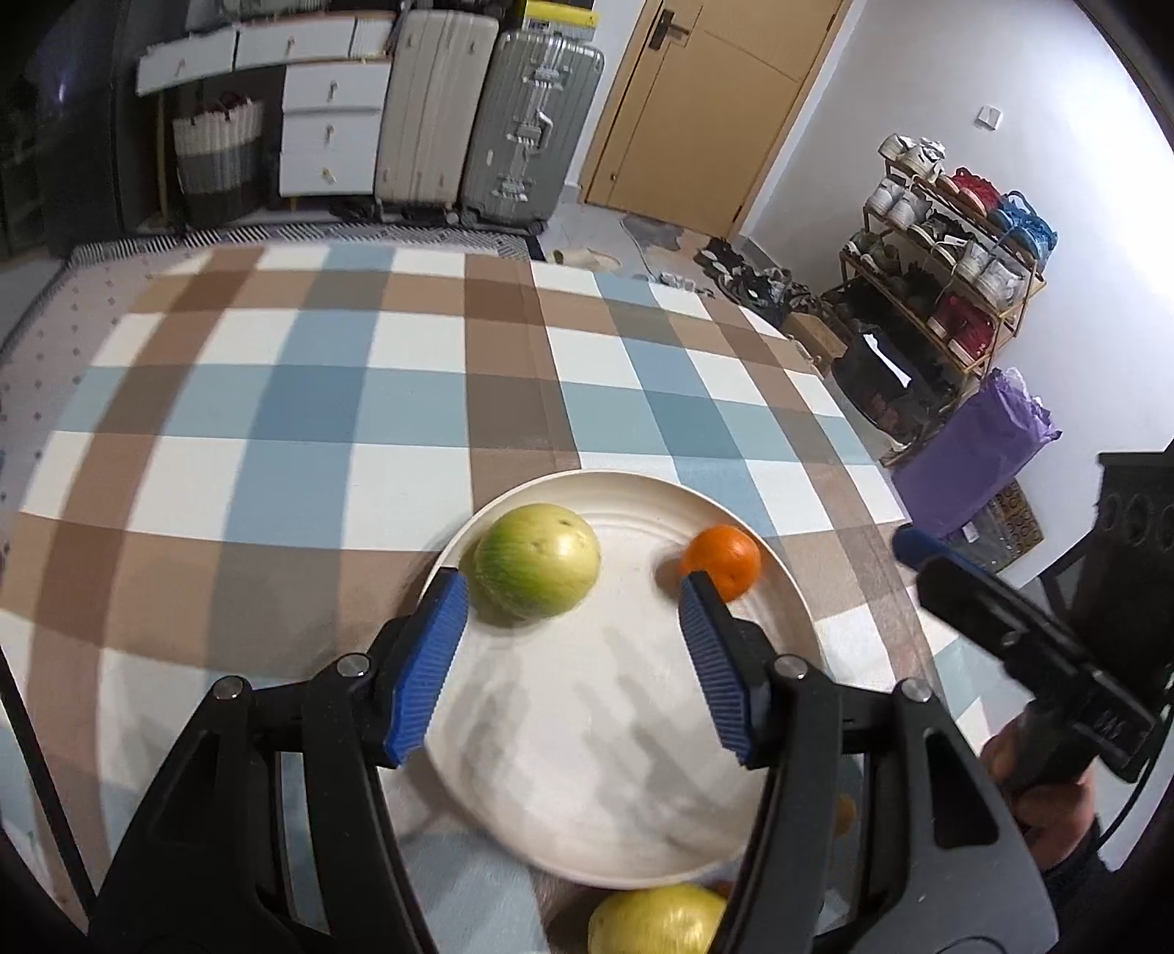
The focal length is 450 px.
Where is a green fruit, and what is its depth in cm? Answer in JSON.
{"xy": [538, 561], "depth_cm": 16.2}
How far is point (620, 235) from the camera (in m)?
1.75
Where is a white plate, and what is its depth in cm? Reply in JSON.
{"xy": [607, 778], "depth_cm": 15.4}
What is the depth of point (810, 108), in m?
1.53
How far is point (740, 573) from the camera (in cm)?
20.5
